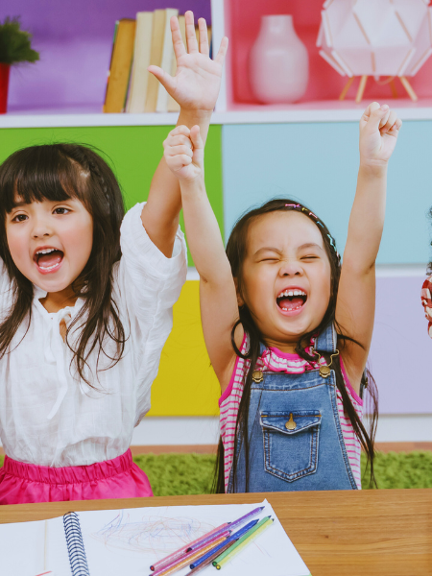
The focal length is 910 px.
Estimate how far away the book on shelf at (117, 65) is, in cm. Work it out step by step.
Opposite edges: (128, 17), (113, 112)
Real span across the line of sight ≈ 25.5 cm
Span in pixels = √((128 − 113)² + (112 − 17)²) = 96 px
Distance = focal length × real span ÷ span in pixels = 910 × 25.5 ÷ 96 = 241.7 cm
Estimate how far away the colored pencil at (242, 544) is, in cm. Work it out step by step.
Opposite edges: (214, 567), (271, 516)
Real span across the line of sight ≈ 7.6 cm
Span in pixels = √((271 − 214)² + (567 − 516)²) = 76 px
Distance = focal length × real span ÷ span in pixels = 910 × 7.6 ÷ 76 = 91.0 cm
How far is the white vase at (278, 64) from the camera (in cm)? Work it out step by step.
Opposite edges: (279, 14), (278, 104)
Real span across the line of sight ≈ 24.5 cm
Span in pixels = √((279 − 278)² + (104 − 14)²) = 90 px
Distance = focal length × real span ÷ span in pixels = 910 × 24.5 ÷ 90 = 247.7 cm
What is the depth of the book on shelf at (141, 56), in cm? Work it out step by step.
Opposite edges: (145, 11), (135, 112)
Real span across the line of sight ≈ 26.9 cm
Span in pixels = √((145 − 135)² + (112 − 11)²) = 101 px
Distance = focal length × real span ÷ span in pixels = 910 × 26.9 ÷ 101 = 242.4 cm
